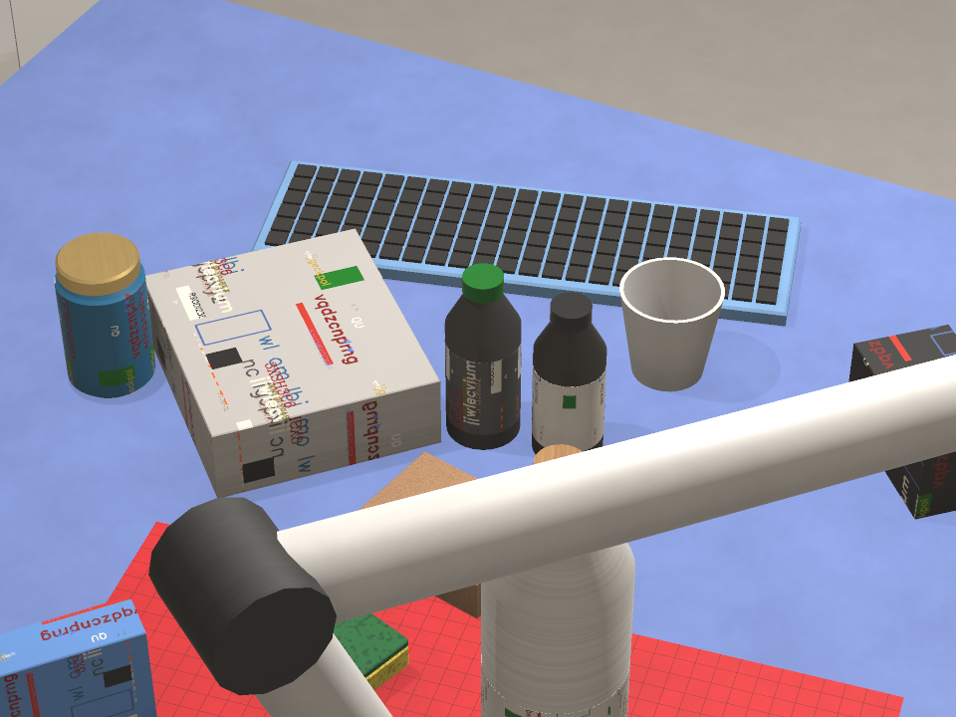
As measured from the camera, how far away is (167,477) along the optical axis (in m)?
1.78

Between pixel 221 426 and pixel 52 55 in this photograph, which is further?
pixel 52 55

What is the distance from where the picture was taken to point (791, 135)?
142.26 inches

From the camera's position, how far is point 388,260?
195.2 cm

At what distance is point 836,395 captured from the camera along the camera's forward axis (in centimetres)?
111.5

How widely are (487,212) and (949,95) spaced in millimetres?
1859

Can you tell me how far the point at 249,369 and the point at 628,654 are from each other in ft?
1.56

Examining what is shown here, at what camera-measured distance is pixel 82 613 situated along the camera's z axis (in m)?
1.54

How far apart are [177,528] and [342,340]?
78.6cm

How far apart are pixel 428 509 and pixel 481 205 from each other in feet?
3.23

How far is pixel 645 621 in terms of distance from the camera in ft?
5.46

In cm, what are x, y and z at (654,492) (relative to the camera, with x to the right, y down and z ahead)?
(7.8, 5.9, 106.9)

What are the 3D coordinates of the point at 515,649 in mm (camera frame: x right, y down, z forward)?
(21, 165, 1372)

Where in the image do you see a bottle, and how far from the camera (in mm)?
[483,362], 1745 mm

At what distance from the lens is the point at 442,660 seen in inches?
64.47

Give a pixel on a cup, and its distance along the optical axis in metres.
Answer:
(670, 320), 1.876 metres

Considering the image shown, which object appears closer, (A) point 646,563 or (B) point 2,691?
(B) point 2,691

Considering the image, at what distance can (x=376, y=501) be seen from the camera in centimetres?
170.7

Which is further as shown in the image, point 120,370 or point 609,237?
point 609,237
